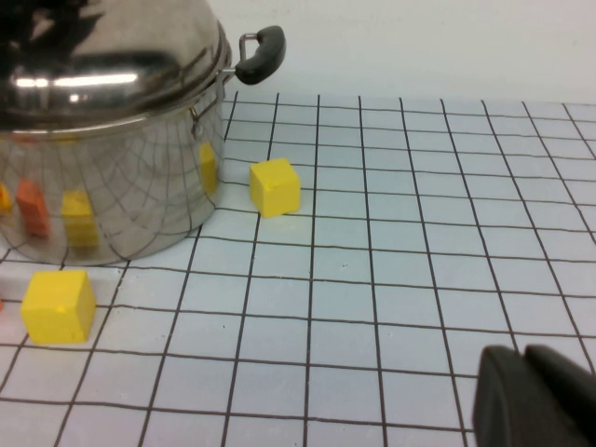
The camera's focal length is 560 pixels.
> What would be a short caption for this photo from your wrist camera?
Shiny pot and blocks on a grid
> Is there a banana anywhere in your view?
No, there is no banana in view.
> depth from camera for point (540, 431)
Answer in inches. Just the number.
3.3
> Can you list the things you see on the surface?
A metal pot with a lid, yellow blocks and part of a reddish object
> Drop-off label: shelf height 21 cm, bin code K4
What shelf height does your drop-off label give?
21 cm
